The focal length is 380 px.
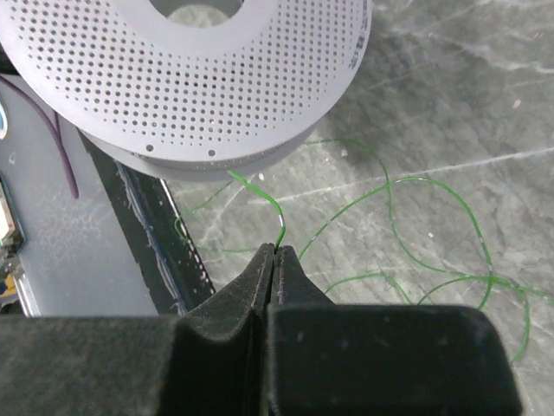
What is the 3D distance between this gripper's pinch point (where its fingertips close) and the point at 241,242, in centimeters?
26.1

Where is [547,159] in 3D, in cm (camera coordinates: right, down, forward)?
(17.6, -3.1, 23.5)

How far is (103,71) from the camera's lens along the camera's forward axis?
18.5cm

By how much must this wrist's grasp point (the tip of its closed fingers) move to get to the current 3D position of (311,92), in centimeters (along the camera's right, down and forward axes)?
(1.8, -8.0, 5.0)

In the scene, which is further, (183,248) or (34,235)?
(34,235)

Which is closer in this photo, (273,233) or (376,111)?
(376,111)

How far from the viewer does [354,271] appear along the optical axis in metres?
0.33

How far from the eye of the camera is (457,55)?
26.0 centimetres

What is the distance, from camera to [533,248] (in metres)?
0.24

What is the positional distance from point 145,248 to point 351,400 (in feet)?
1.69

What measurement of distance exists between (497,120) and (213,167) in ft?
0.64

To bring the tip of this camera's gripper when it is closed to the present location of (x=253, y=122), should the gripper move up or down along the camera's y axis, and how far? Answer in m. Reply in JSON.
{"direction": "up", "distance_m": 0.062}

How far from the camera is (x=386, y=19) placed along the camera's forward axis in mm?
287

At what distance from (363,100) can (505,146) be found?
0.11m

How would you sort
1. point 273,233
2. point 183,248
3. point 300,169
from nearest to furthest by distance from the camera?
point 300,169 < point 273,233 < point 183,248

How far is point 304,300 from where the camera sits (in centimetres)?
8.8

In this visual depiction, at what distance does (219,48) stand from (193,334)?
0.18 m

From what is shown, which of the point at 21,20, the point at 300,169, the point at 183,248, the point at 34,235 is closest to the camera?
the point at 21,20

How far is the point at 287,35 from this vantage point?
19.9cm

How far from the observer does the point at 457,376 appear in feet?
0.10

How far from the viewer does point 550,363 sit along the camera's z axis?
0.25 meters

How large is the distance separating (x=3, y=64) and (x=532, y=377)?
23.79 inches

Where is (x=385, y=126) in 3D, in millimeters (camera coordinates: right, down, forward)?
(87, -65, 297)

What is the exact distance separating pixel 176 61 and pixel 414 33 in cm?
18.5

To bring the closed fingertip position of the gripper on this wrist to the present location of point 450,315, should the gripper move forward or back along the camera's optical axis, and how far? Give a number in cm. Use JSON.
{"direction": "back", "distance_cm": 11.6}

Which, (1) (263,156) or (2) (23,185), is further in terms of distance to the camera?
(2) (23,185)

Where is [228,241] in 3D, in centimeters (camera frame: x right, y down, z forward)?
(-5.4, 3.7, 41.9)
